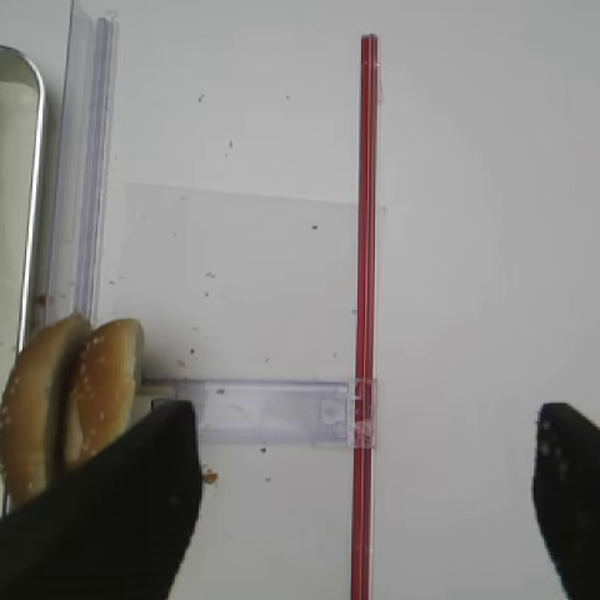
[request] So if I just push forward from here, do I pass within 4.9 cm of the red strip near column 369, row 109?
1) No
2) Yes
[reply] 2
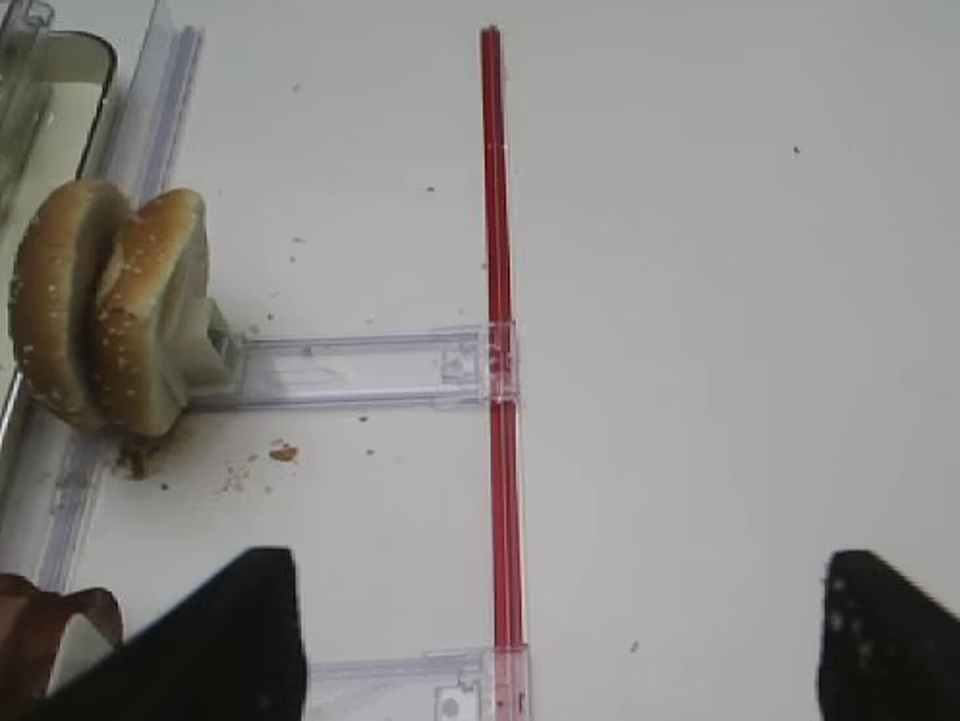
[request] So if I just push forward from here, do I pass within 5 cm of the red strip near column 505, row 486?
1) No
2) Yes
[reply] 1
